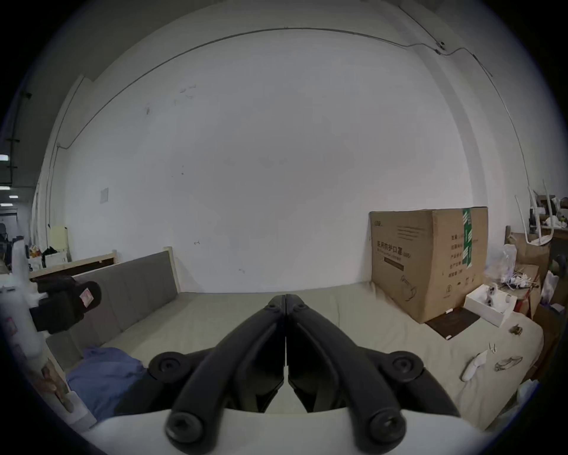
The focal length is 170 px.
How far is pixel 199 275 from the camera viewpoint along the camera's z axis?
115.3cm

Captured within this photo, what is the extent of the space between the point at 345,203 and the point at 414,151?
2.604 feet

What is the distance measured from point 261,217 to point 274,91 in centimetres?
101.0

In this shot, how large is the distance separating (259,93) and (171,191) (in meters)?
1.050

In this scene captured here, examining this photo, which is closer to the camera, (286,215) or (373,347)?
(373,347)

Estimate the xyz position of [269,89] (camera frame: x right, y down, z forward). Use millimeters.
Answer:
(-112, -1106, 1041)

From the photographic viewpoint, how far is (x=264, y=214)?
43.63 inches

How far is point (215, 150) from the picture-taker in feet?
3.590

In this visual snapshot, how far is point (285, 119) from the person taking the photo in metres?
1.057

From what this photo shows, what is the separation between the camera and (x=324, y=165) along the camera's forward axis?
3.506 ft

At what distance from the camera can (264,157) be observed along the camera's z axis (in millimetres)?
1084

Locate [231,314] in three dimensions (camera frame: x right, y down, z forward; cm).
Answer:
(-29.3, 48.3, 83.1)

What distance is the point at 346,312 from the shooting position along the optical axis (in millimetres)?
742

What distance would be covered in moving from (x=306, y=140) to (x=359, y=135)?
1.335 feet

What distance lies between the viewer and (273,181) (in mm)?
1093

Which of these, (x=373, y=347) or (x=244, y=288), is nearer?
(x=373, y=347)

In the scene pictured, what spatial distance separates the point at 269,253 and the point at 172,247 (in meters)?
0.795

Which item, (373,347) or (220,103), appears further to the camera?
(220,103)

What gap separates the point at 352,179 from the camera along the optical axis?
1065 mm

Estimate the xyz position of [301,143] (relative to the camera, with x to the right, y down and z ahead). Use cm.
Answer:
(12.4, -58.0, 106.5)

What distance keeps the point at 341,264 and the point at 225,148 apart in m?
1.172
